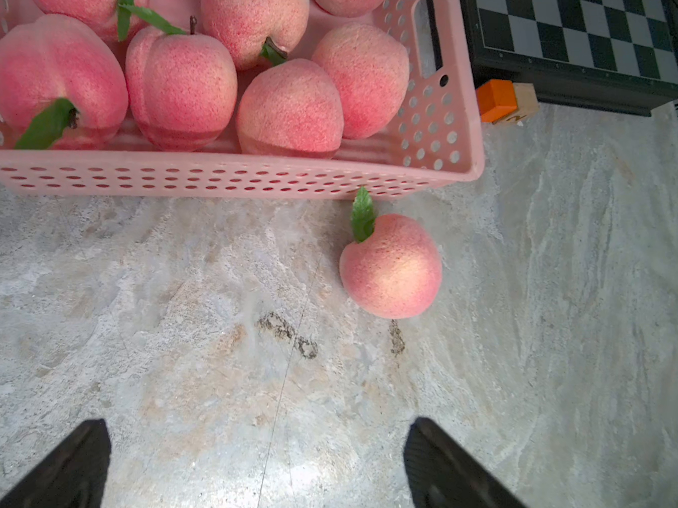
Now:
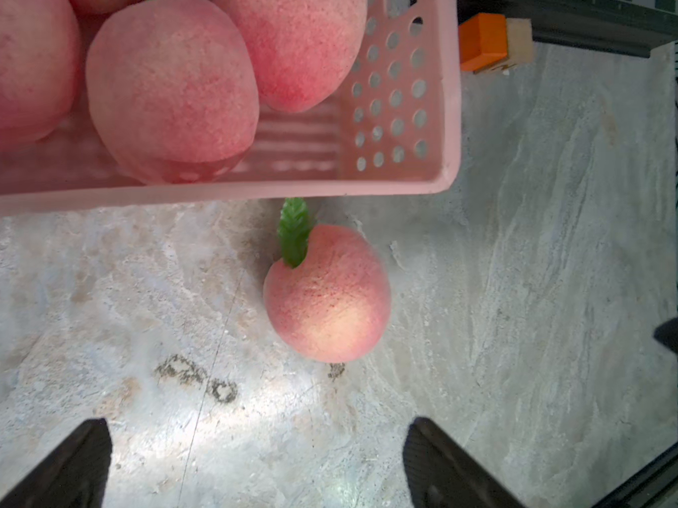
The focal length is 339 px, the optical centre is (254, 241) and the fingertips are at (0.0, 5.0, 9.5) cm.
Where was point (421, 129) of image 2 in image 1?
[454, 144]
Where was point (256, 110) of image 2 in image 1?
[342, 124]
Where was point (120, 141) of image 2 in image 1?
[265, 141]
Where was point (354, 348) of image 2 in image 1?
[416, 296]
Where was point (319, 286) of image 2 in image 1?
[387, 245]
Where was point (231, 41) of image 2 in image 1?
[330, 83]
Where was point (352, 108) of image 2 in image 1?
[399, 141]
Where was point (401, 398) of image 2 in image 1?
[458, 384]
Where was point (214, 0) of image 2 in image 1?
[316, 63]
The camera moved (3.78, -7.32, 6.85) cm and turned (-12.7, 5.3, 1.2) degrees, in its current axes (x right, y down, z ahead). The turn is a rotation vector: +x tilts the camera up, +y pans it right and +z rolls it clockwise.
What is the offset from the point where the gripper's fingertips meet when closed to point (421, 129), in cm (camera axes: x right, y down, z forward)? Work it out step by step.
Match in image 1: (454, 144)
Lens distortion: small
Corrected for the turn = (454, 144) rotated by (12.7, -5.3, -1.2) degrees = (427, 59)
Parallax in y = 59 − 129 = -70 px
Pixels from centre = 59 − 241 = -182 px
Depth = (focal length × move down − pixels from centre × move ahead) / parallax = (339 × (-7.32) − (-182) × 6.85) / (-70) = (-2481.48 − (-1246.7)) / (-70) = -1234.78 / (-70) = 17.6 cm
Right of the camera ≈ 8.7 cm
Down from the camera ≈ -5.5 cm
Offset = (right, down, depth) − fingertips = (8.7, -5.5, 17.6) − (0.0, 5.0, 9.5) = (8.7, -10.5, 8.1) cm
Is that point where the fingertips would close? no
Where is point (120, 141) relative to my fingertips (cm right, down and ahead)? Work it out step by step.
Match in image 1: (265, 141)
Lens distortion: small
Corrected for the turn = (265, 141) rotated by (12.7, -5.3, -1.2) degrees = (230, 52)
Parallax in x = 230 − 120 = 110 px
Pixels from centre = 230 − 254 = -24 px
Depth = (focal length × move right − pixels from centre × move ahead) / parallax = (339 × 3.78 − (-24) × 6.85) / 110 = (1281.42 − (-164.4)) / 110 = 1445.82 / 110 = 13.1 cm
Right of the camera ≈ -5.2 cm
Down from the camera ≈ -3.6 cm
Offset = (right, down, depth) − fingertips = (-5.2, -3.6, 13.1) − (0.0, 5.0, 9.5) = (-5.2, -8.6, 3.6) cm
Is that point where the fingertips would close? no
